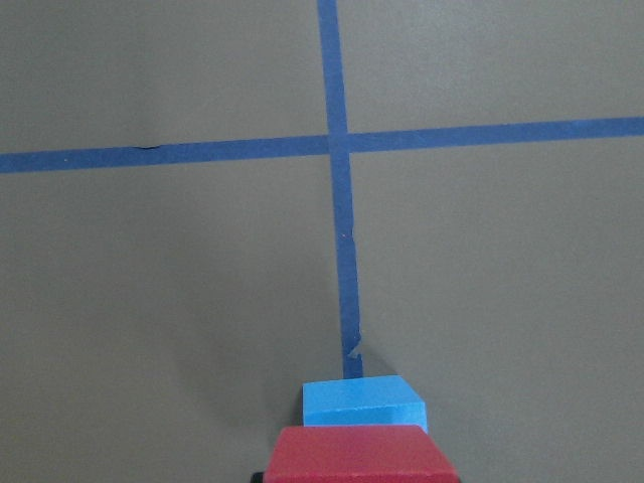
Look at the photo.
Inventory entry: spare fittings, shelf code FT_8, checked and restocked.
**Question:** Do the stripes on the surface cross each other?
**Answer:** Yes, two stripes cross on the surface.

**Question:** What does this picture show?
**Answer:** It shows a red block-like object in front of a light blue block on a grey surface marked with crossing dark blue lines.

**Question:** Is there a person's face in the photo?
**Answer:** No, there isn't.

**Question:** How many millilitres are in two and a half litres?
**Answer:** 2,500 millilitres

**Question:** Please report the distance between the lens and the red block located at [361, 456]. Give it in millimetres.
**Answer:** about 134 millimeters

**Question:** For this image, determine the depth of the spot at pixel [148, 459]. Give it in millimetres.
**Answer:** about 227 millimeters

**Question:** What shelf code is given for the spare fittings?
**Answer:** The shelf code for the spare fittings is FT_8.

